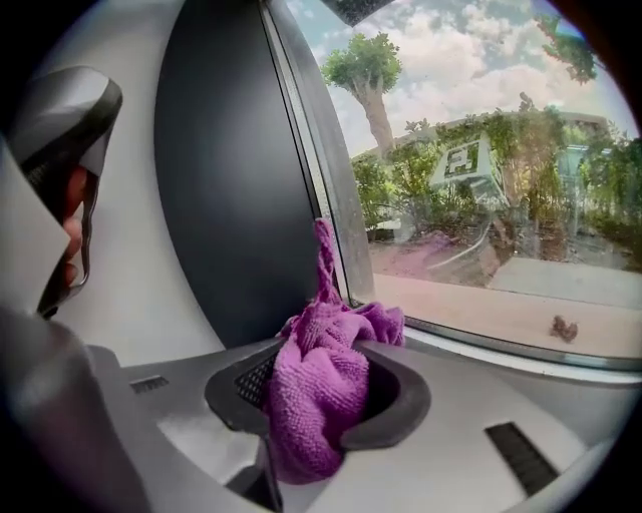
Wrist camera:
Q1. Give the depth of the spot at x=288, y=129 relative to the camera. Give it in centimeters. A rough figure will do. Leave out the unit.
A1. 11

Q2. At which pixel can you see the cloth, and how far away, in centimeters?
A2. x=323, y=386, 6 centimeters

